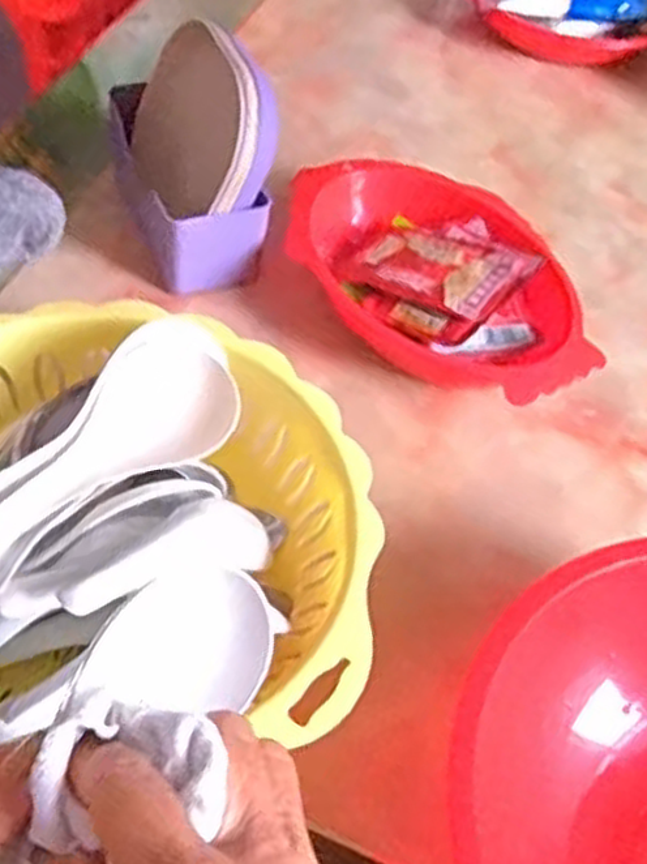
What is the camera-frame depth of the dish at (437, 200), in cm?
58.7
